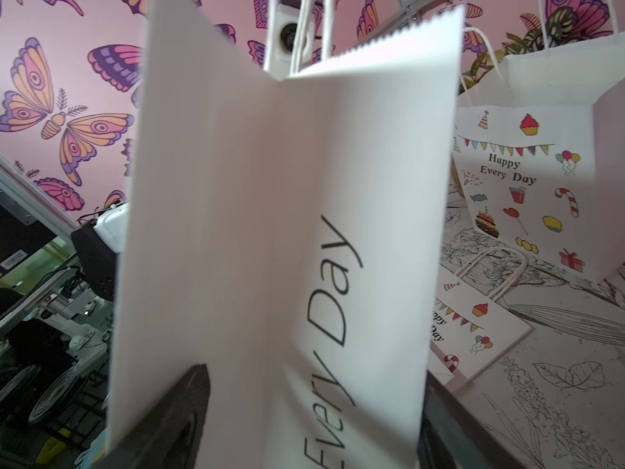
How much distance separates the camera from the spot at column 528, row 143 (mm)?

346

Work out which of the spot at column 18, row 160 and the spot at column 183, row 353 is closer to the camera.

spot at column 183, row 353

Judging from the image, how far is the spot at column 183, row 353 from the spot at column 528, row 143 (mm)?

439

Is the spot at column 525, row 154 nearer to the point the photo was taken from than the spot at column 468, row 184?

yep

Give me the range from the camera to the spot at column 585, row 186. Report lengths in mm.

320

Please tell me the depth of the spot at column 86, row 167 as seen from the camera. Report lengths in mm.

614

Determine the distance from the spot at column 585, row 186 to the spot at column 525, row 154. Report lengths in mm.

72

